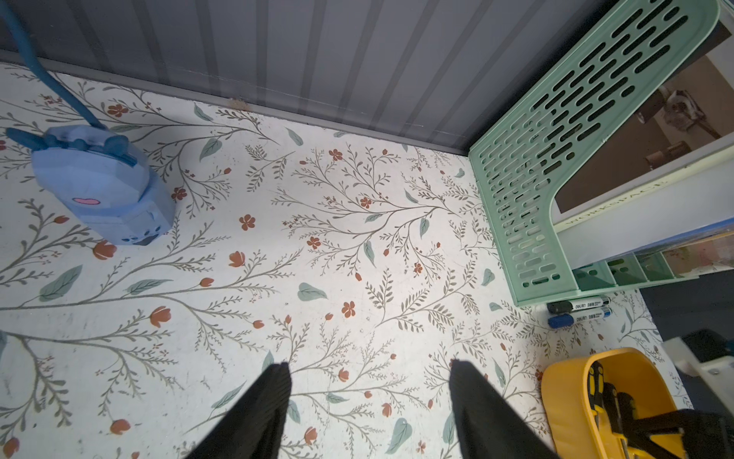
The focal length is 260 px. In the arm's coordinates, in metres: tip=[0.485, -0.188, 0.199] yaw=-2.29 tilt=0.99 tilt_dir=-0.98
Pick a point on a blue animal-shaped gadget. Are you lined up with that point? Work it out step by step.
Blue animal-shaped gadget: pixel (90, 166)
Going straight down, the gripper lands at: (298, 372)
Offset right in the image ≈ -0.154 m
Offset up in the image ≈ 0.107 m
Image right, in the arm's axes = (cos(yaw), sin(yaw)) = (cos(-2.29), sin(-2.29)) = (-0.659, -0.752)
Image up, in the arm's axes = (-sin(yaw), cos(yaw)) = (0.752, -0.659)
Move = offset right × image right + offset up × image up = -0.154 × (-0.659, -0.752) + 0.107 × (0.752, -0.659) = (0.182, 0.045) m
Goal = tip + move = (0.485, -0.188) + (0.182, 0.045) = (0.667, -0.143) m
Distance to move = √(0.182² + 0.045²) = 0.187 m
Lined up (within 0.02 m)? 0.187 ≥ 0.02, so no
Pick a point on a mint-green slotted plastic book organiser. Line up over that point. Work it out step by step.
Mint-green slotted plastic book organiser: pixel (562, 121)
Going straight down, the gripper lands at: (298, 372)
Offset right in the image ≈ 0.264 m
Offset up in the image ≈ 0.252 m
Image right, in the arm's axes = (cos(yaw), sin(yaw)) = (cos(-2.29), sin(-2.29)) = (-0.659, -0.752)
Image up, in the arm's axes = (-sin(yaw), cos(yaw)) = (0.752, -0.659)
Move = offset right × image right + offset up × image up = 0.264 × (-0.659, -0.752) + 0.252 × (0.752, -0.659) = (0.016, -0.365) m
Goal = tip + move = (0.485, -0.188) + (0.016, -0.365) = (0.501, -0.553) m
Distance to move = √(0.016² + (-0.365)²) = 0.365 m
Lined up before the move (within 0.02 m)? 0.365 ≥ 0.02, so no
